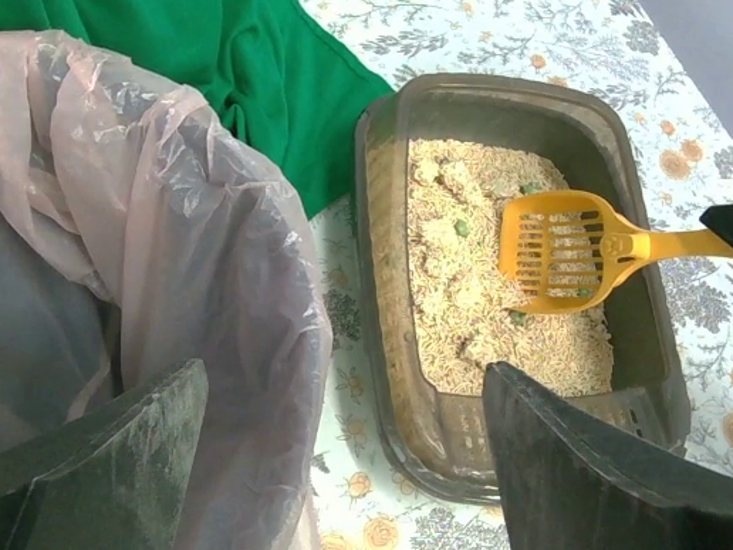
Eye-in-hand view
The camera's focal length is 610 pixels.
<question>Assuming grippers parked at each side edge of the image and the closer one picks things up, will the right gripper pick up the bag located at <39, 208>?
Options: no | yes</question>
<answer>no</answer>
<question>If you stood in front of the camera looking at it, would the yellow scoop located at <574, 250> be on your right?
Options: yes | no</question>
<answer>no</answer>
